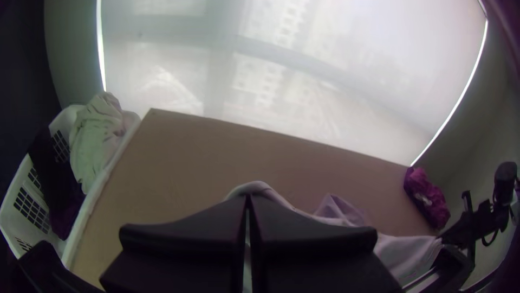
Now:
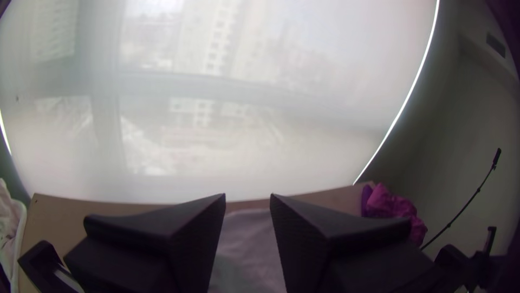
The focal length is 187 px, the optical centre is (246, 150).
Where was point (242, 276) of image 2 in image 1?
[324, 188]
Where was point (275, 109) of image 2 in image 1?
[354, 90]
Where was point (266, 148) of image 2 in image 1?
[342, 119]
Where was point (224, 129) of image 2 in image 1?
[316, 96]
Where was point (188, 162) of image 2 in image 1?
[283, 116]
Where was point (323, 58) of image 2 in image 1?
[391, 60]
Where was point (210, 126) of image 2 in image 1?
[307, 91]
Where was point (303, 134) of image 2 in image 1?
[370, 115]
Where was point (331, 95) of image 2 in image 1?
[394, 89]
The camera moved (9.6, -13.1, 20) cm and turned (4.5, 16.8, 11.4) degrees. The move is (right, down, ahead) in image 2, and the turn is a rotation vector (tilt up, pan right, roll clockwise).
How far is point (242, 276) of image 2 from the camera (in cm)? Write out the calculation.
Same point in image 1: (324, 188)
Lens distortion: too large to triangulate
Depth ≈ 29.9 cm
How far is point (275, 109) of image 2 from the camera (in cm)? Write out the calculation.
Same point in image 1: (354, 90)
Lens distortion: too large to triangulate
Depth ≈ 59.1 cm
